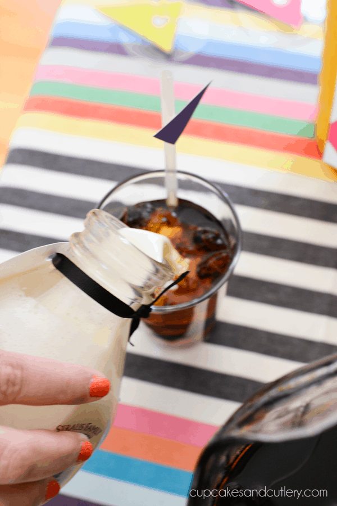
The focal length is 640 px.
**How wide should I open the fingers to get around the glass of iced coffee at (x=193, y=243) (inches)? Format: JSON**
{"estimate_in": 2.9}

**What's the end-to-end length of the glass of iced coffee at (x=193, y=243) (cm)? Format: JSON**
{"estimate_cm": 11.0}

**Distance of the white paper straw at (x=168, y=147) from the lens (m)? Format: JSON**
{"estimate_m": 0.367}

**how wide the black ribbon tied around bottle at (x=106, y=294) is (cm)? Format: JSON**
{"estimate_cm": 0.8}

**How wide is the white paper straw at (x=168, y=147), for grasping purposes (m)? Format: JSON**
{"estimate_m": 0.006}

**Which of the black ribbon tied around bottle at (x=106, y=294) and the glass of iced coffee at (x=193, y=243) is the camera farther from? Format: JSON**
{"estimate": "glass of iced coffee"}

